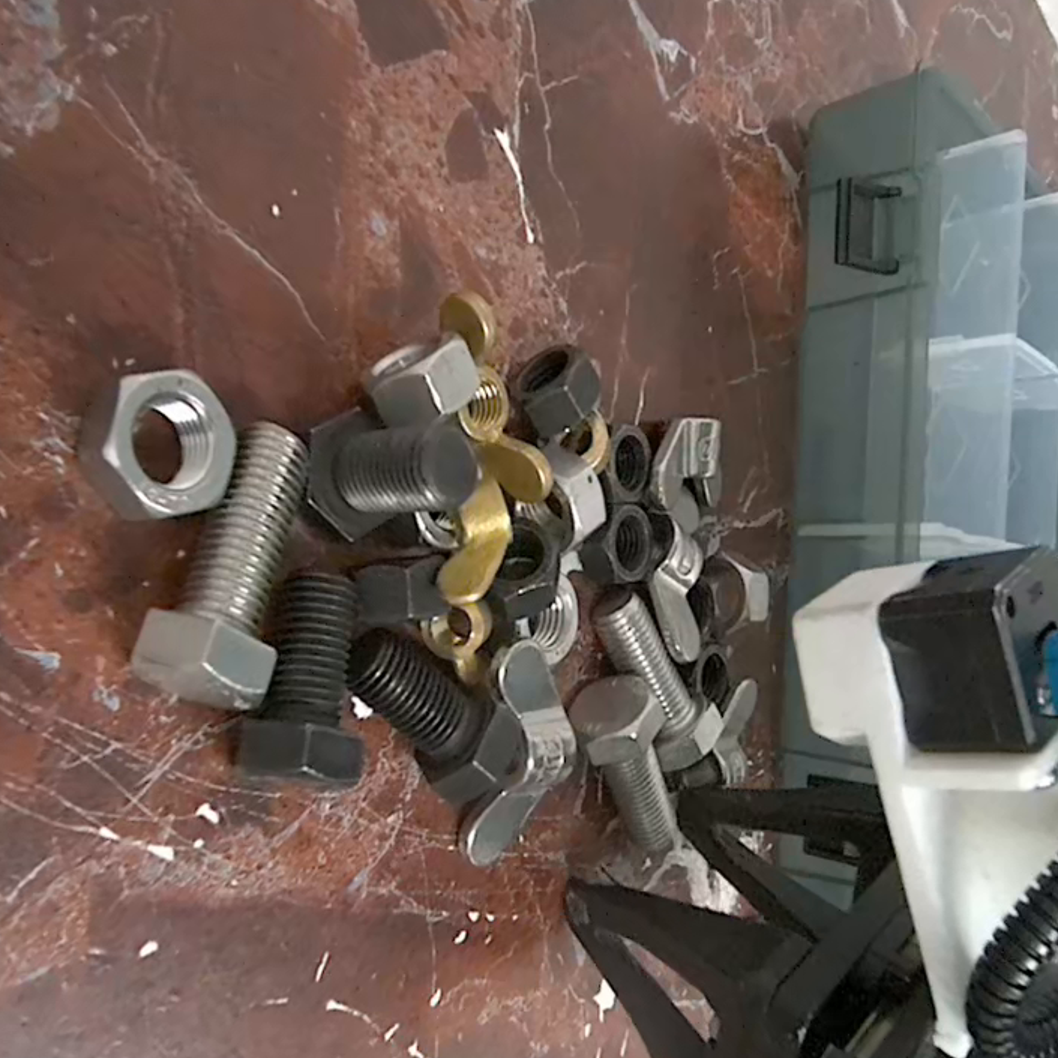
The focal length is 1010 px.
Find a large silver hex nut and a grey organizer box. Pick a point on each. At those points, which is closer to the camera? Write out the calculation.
Large silver hex nut: pixel (150, 393), depth ≈ 17.6 cm
Grey organizer box: pixel (890, 486), depth ≈ 34.5 cm
Compare the depths: 17.6 < 34.5
Closer: large silver hex nut
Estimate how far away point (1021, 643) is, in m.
0.186
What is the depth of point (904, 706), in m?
0.198
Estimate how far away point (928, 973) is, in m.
0.209
